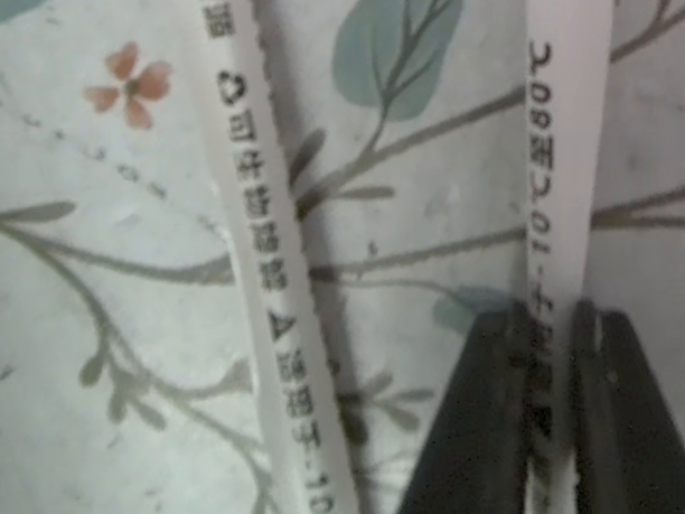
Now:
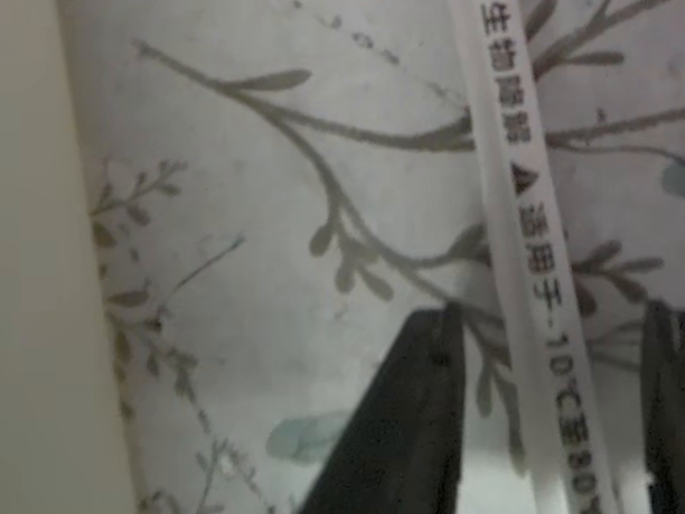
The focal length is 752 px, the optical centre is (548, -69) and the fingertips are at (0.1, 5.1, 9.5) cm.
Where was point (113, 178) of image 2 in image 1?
out of view
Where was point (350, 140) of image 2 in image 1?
[119, 272]
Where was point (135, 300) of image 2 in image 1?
out of view
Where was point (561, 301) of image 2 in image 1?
[321, 442]
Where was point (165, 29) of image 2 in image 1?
out of view
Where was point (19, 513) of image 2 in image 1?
out of view
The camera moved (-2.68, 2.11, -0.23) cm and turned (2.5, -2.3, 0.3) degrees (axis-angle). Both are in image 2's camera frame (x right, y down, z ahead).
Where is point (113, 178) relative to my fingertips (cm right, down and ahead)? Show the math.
Same point in image 1: out of view, so can't triangulate
Estimated depth ≈ 10.8 cm
Right of the camera ≈ -6.3 cm
Down from the camera ≈ 3.3 cm
Offset = (right, down, depth) − fingertips = (-6.3, 3.3, 10.8) − (0.1, 5.1, 9.5) = (-6.4, -1.8, 1.3) cm
Between the fingers? no
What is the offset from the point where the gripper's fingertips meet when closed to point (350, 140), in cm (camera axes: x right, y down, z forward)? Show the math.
Same point in image 1: (119, 272)
Lens distortion: small
Without the rotation = (119, 272) rotated by (-2.5, 2.3, -0.3) degrees = (152, 307)
Parallax in x = 152 − 350 = -198 px
Pixels from centre = 152 − 548 = -396 px
Depth = (focal length × move right − pixels from centre × move ahead) ÷ parallax = (752 × (-2.68) − (-396) × (-0.23)) ÷ (-198) = (-2015.36 − 91.08) ÷ (-198) = -2106.44 ÷ (-198) = 10.6 cm
Right of the camera ≈ -2.8 cm
Down from the camera ≈ 2.8 cm
Offset = (right, down, depth) − fingertips = (-2.8, 2.8, 10.6) − (0.1, 5.1, 9.5) = (-2.9, -2.3, 1.1) cm
Between the fingers? no
